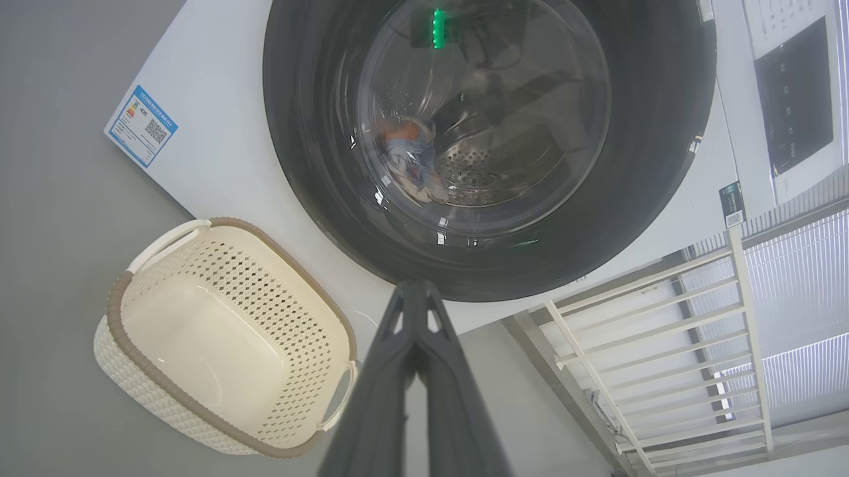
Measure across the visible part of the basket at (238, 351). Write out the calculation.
Physical size ≈ 28.0 cm
Edges: (136, 258), (325, 431)
Size in pixels = sqrt((325 - 136)^2 + (431 - 258)^2) = 256 px
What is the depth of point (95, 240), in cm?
39.6
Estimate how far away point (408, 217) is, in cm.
45.6
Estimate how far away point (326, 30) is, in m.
0.315
